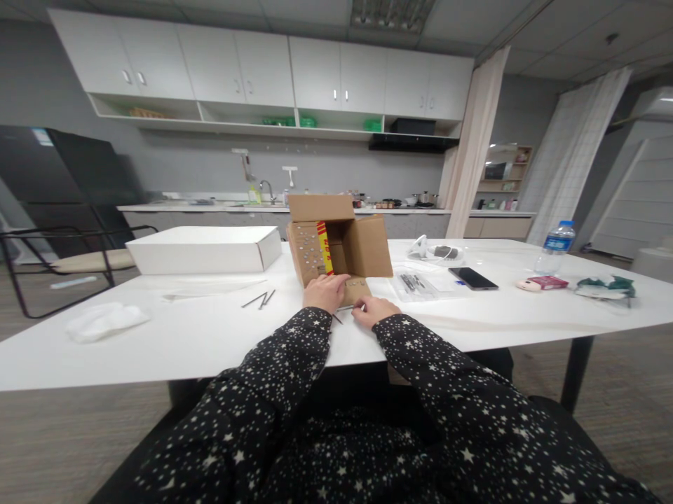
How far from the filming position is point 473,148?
1945 millimetres

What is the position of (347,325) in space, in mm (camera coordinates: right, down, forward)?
(23, 191, 431)

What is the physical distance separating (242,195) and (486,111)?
2729mm

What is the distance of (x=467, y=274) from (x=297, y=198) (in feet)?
1.873

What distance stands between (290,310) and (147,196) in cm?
328.4

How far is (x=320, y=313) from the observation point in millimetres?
407

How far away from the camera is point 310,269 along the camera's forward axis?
0.527m

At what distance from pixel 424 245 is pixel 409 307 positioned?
0.431 metres

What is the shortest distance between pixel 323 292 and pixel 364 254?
18.0cm

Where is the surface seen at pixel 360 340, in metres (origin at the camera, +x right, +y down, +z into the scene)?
(0.043, 0.209, 0.383)

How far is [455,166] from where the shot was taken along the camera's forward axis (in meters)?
2.251

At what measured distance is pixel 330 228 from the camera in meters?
0.699

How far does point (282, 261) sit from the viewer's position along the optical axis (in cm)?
86.4

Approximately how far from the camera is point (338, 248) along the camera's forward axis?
0.699m

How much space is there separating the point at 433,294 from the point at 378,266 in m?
0.178

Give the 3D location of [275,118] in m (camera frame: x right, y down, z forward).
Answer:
(-0.569, -1.715, 2.301)

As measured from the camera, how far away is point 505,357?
0.533m

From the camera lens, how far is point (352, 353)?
0.362m
